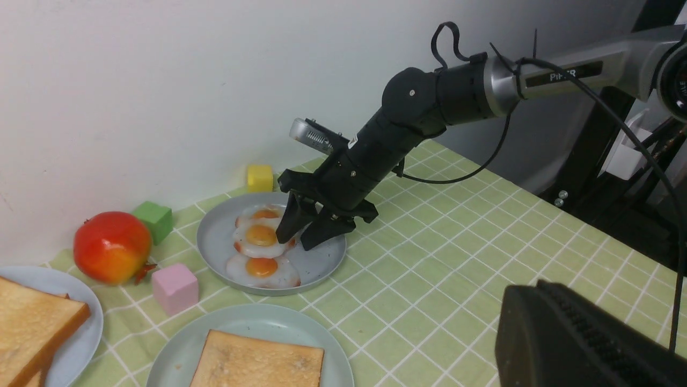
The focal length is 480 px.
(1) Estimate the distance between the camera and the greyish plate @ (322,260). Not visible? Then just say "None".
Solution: approximately 0.614 m
